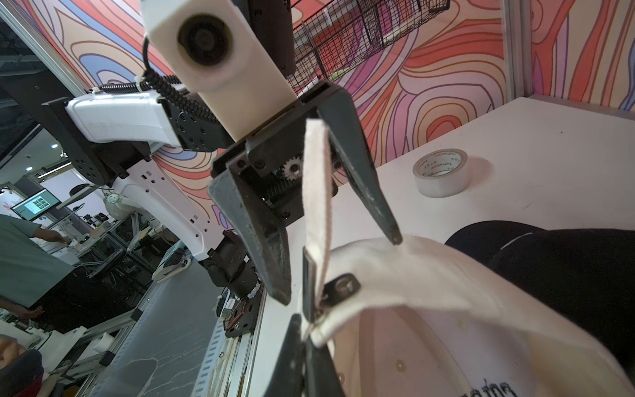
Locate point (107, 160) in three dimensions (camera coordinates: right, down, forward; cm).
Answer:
(-30.4, -5.3, 33.9)

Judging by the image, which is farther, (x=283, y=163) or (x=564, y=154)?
(x=564, y=154)

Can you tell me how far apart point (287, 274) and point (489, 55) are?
0.731 meters

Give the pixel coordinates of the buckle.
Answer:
(340, 287)

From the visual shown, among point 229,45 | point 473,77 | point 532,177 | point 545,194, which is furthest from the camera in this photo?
point 473,77

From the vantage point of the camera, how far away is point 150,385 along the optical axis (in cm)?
46.9

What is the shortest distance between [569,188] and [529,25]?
39.8 centimetres

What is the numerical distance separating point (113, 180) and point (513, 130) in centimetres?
76.5

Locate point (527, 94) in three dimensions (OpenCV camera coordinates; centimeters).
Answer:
(55.6, -24.4, 55.9)

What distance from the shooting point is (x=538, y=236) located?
0.215 meters

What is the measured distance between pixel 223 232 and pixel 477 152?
56.8cm

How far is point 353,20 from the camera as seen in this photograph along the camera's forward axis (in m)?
0.506

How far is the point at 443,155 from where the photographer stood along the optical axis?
0.468 metres

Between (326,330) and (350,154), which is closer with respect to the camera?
(326,330)

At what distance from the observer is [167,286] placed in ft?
2.539

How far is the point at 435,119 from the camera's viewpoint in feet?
2.054

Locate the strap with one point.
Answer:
[317,192]

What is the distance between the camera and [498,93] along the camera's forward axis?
58.2cm

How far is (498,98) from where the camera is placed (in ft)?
1.928
